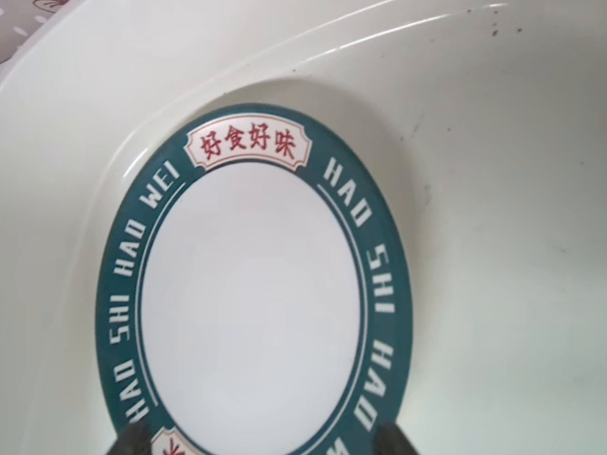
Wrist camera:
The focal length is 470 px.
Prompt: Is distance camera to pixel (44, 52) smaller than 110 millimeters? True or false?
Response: False

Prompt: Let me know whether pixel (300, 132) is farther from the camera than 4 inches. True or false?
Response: True

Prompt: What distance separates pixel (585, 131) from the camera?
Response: 17.3 centimeters

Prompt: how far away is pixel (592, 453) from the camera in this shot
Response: 16.6 centimeters

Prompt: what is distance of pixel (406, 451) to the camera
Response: 9.0 centimeters

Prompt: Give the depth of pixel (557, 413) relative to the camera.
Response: 17.2 centimeters

